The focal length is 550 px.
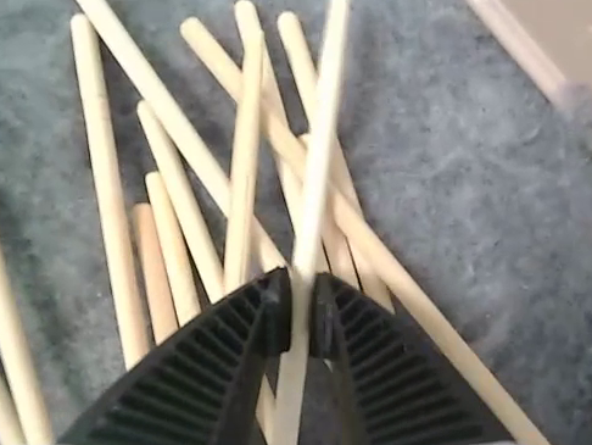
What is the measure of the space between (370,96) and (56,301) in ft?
0.325

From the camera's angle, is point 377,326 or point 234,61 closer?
point 377,326

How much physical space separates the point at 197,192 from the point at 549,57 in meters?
0.100

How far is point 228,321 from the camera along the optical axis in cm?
11.0

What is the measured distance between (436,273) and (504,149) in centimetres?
3.9

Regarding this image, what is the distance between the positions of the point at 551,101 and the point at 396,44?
45 millimetres

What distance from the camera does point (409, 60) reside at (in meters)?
0.151

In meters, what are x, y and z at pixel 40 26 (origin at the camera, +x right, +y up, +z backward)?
(-0.070, 0.054, -0.152)

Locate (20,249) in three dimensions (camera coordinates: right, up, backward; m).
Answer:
(-0.072, -0.007, -0.148)

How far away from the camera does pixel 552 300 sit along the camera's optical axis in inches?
5.81

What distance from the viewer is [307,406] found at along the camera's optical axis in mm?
145

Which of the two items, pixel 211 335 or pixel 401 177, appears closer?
pixel 211 335

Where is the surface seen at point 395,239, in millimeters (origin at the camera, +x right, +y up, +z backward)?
(27, -5, -148)

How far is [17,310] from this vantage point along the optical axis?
147 mm

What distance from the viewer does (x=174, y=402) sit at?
0.295 feet

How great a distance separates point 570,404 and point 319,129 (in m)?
0.098

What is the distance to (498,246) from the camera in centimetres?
14.8

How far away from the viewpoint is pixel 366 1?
0.152 metres

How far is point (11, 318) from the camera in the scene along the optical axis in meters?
0.143

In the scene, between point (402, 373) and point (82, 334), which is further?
point (82, 334)

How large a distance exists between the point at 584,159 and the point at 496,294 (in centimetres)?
4.5
